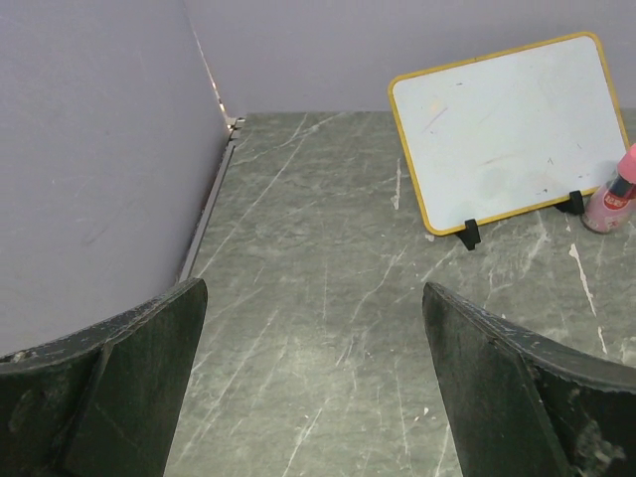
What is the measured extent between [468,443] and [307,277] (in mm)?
411

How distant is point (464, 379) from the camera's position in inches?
4.18

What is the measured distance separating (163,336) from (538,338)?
0.098 metres

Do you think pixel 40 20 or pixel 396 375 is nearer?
pixel 40 20

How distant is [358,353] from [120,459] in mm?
380

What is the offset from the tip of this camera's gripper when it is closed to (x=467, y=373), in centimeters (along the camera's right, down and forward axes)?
(3.9, 1.7, -4.5)

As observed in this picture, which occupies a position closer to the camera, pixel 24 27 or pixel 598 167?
pixel 24 27

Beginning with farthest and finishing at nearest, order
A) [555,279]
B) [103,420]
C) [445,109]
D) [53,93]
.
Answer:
[445,109], [555,279], [53,93], [103,420]

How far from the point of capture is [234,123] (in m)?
0.738

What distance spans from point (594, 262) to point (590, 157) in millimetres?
143

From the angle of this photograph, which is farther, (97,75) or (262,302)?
(262,302)

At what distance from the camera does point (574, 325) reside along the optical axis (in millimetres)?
437

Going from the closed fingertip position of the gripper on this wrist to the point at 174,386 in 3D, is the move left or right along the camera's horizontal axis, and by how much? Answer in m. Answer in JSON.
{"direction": "left", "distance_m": 0.045}

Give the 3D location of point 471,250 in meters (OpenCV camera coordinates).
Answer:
(0.201, 0.013, 0.506)

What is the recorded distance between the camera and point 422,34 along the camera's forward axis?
570 millimetres

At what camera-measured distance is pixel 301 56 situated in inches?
24.48

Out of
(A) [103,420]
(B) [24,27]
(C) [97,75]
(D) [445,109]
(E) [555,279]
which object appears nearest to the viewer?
(A) [103,420]

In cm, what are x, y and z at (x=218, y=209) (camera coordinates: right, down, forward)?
(-15.2, -4.9, 59.7)

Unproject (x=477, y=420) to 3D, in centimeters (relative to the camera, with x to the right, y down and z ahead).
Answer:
(4.1, 4.5, 9.7)

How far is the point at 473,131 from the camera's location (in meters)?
0.504

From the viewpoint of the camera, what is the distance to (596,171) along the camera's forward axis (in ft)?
1.670

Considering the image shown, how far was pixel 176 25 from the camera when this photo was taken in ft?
1.809

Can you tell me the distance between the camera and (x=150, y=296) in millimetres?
506

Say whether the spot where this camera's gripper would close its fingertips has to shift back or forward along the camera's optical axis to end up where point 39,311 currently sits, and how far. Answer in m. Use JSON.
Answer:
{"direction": "forward", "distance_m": 0.192}

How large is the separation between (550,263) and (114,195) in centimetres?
52.8

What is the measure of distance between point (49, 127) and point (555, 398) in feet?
1.371

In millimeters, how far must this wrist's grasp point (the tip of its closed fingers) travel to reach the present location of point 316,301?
345
